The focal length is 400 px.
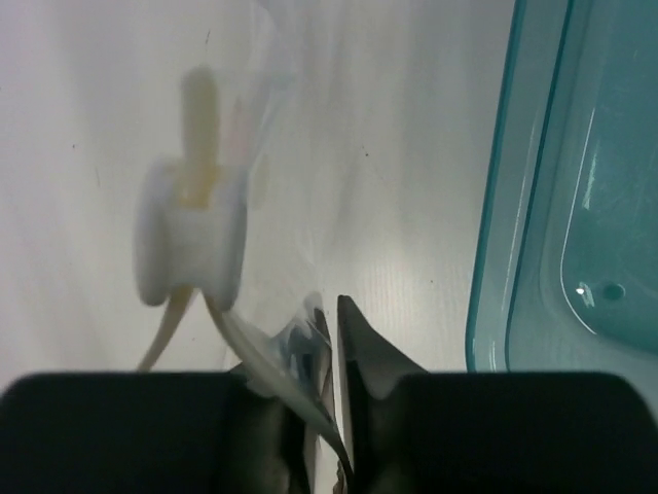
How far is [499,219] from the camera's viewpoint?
0.678 feet

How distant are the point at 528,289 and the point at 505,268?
0.017 metres

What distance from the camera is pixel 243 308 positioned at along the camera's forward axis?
285 millimetres

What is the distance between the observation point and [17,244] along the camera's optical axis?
40.1cm

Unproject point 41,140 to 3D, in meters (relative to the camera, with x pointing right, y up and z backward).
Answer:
(-0.247, 0.094, -0.337)

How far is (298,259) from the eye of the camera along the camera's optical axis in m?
0.260

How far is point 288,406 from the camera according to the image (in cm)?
6.4

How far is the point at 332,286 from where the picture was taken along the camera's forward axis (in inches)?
10.28

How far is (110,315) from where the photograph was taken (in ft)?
1.224

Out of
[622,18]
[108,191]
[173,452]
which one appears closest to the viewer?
[173,452]

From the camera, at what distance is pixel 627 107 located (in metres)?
0.171

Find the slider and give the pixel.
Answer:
[190, 232]

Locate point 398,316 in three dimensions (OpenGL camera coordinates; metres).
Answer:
(0.040, -0.040, -0.249)

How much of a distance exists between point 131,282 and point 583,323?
1.098 feet

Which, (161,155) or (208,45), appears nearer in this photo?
(208,45)

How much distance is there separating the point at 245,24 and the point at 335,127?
8.0 centimetres

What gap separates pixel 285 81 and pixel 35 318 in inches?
15.64

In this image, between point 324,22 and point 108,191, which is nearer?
point 324,22
